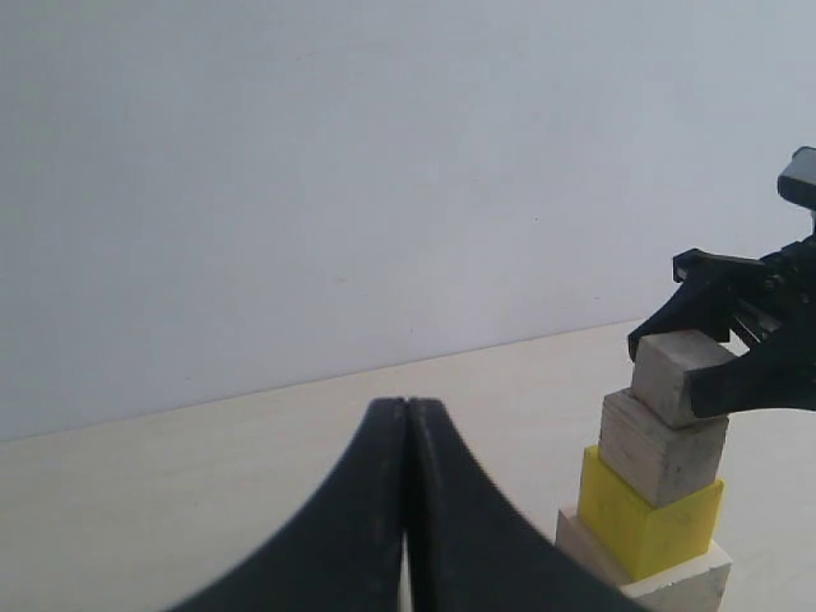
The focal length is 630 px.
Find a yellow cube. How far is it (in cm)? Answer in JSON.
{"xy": [650, 538], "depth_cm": 38.9}
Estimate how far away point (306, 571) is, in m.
0.06
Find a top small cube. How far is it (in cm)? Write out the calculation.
Location: (667, 356)
Endpoints: (653, 411), (697, 331)
Size in the image = sqrt((697 - 653)**2 + (411 - 331)**2) = 91 px
Real size ~ 5.4 cm
Distance = focal length * real size / size in the image = 630 * 5.4 / 91 = 37.4 cm
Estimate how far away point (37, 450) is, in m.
0.64
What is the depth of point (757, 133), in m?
0.76
